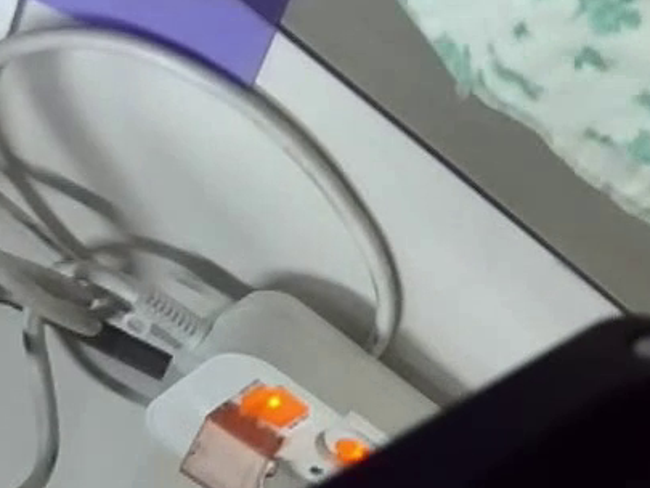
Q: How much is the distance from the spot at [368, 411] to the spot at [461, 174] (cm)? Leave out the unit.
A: 11.0
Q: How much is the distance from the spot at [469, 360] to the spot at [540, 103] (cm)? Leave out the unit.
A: 34.3
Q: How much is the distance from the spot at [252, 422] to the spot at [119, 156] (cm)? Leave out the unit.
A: 12.0
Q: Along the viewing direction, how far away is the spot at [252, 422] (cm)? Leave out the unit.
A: 50.6
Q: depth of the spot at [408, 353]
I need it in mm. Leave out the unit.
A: 523
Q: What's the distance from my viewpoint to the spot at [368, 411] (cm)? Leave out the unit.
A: 49.7
